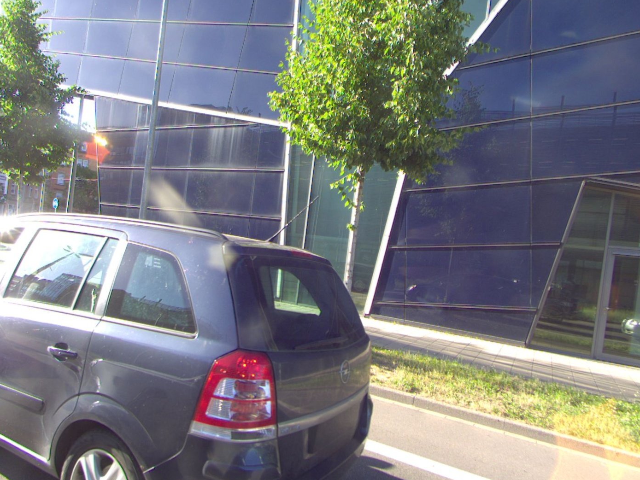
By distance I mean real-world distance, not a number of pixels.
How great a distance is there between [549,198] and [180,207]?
10.6 m

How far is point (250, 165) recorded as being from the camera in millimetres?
13772

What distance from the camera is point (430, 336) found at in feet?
33.6

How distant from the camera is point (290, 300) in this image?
2052 mm

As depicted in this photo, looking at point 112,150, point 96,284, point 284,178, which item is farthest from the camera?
point 112,150

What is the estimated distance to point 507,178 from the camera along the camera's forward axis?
1067 centimetres

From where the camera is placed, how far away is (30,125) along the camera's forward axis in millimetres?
10851

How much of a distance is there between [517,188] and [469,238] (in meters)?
1.42

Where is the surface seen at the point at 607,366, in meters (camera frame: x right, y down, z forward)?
(5.56, 2.39, 9.40)

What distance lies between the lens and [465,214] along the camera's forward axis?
10988 mm

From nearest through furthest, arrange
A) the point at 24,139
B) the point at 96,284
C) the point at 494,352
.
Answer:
the point at 96,284 → the point at 494,352 → the point at 24,139

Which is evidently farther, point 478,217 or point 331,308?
point 478,217

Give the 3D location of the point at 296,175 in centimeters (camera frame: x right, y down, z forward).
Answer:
(-71, -177, 1308)

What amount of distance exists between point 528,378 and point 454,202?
4.81 meters

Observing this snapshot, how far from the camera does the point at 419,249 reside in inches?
448

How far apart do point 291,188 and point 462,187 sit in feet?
15.1

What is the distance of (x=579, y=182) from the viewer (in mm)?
10135

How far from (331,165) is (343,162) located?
0.54 m

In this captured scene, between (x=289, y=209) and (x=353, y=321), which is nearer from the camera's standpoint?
(x=353, y=321)

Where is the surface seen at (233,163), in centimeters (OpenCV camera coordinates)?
(-269, -229, 1405)

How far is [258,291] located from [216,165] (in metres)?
13.0

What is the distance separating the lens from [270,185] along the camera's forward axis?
13357 mm

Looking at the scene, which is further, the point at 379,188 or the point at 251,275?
the point at 379,188
